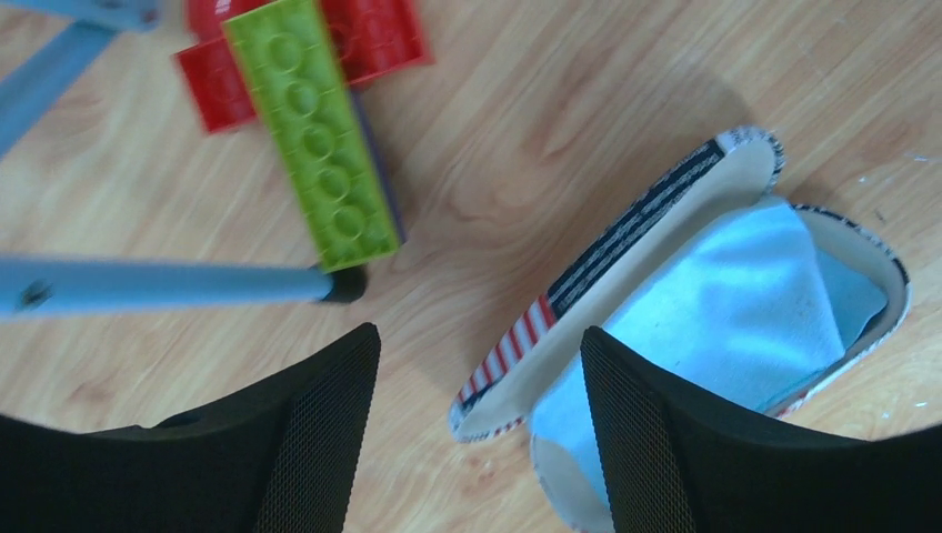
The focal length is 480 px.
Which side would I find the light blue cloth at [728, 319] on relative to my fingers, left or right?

right

